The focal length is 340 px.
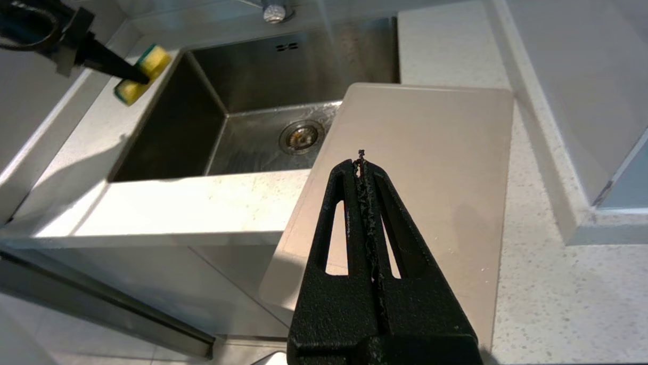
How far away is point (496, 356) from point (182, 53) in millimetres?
848

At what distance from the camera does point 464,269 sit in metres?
0.358

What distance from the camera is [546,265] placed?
345mm

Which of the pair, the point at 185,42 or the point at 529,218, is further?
the point at 185,42

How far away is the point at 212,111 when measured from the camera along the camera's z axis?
91.1 centimetres

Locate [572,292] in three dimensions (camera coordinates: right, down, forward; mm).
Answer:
(236, 104, 326)

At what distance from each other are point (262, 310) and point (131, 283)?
28.3cm

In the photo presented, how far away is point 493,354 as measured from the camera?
306 millimetres

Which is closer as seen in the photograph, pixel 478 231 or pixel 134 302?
pixel 478 231

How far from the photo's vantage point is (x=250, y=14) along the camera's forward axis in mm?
828

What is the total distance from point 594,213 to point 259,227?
36.7 cm

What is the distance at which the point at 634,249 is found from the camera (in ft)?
1.101

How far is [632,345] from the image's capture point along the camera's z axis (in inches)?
11.52

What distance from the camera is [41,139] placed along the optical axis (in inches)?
25.77

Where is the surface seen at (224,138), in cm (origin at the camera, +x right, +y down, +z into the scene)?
(-26.4, -11.5, 91.2)

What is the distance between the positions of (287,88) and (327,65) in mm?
122

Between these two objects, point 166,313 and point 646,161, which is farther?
point 166,313

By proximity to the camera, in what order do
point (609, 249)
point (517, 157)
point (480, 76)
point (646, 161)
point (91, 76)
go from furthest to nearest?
point (91, 76) > point (480, 76) > point (517, 157) > point (609, 249) > point (646, 161)

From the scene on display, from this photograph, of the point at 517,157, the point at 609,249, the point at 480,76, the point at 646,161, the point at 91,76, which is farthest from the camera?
the point at 91,76

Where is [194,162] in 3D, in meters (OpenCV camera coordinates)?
(-0.310, -0.047, 0.820)

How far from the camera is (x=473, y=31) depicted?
0.589 m

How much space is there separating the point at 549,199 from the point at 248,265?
432 mm

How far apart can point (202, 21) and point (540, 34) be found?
0.759 meters
